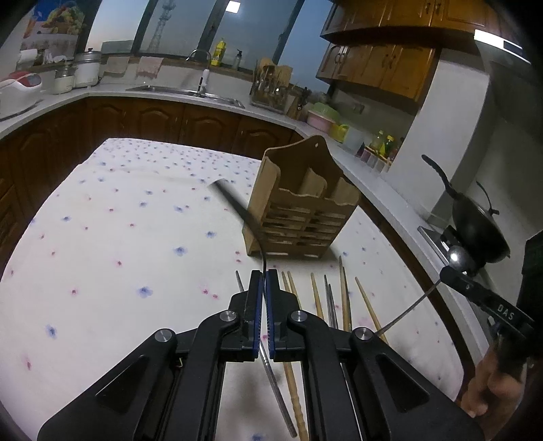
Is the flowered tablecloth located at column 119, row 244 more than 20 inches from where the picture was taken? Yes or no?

no

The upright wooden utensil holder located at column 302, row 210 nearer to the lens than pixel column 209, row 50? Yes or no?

yes

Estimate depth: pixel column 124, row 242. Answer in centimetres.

~24.2 centimetres

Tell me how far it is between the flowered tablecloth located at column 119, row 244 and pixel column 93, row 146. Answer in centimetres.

~134.1 centimetres

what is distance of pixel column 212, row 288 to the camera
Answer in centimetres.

~24.4 centimetres

